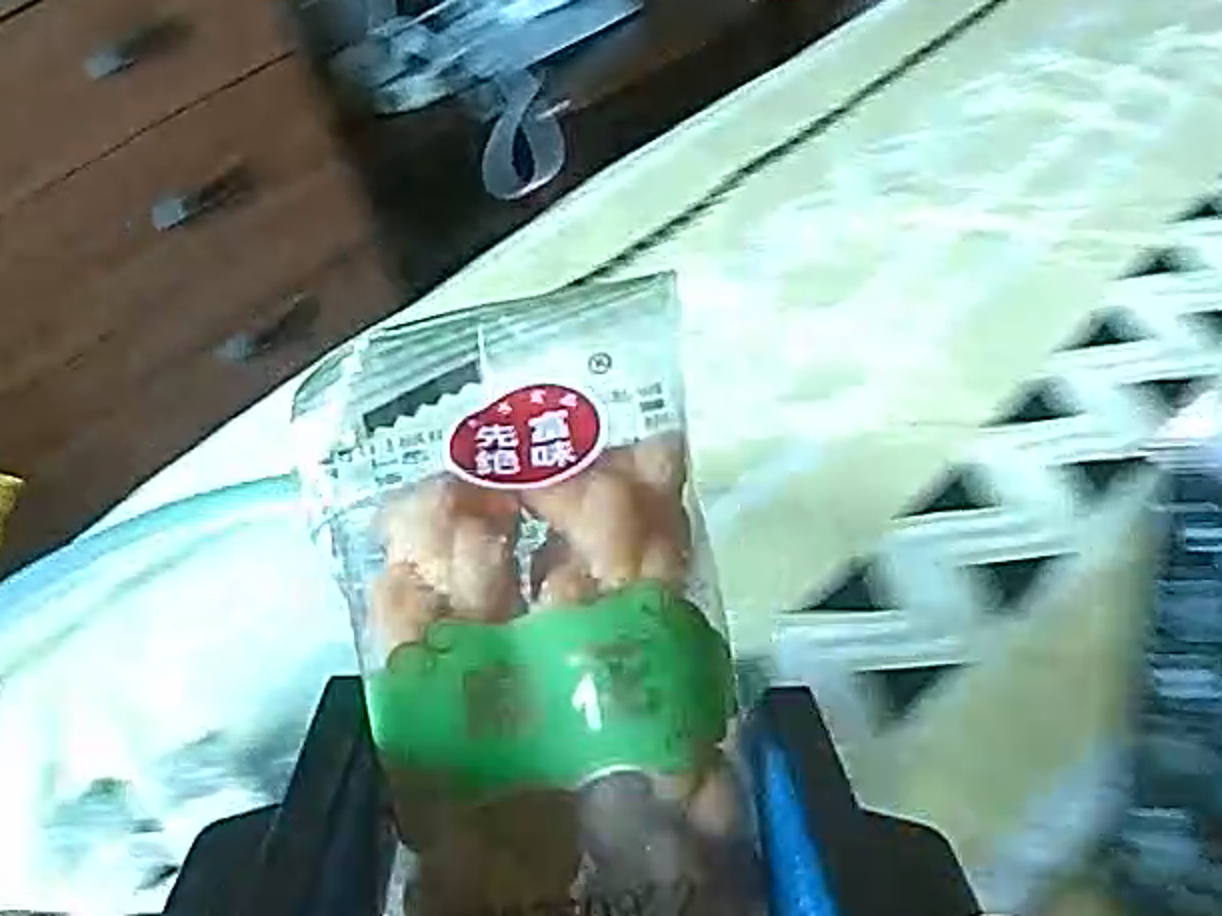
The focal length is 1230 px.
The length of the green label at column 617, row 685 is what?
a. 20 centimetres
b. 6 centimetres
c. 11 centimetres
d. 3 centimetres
d. 3 centimetres
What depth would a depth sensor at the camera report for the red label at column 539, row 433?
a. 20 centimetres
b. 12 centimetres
b. 12 centimetres
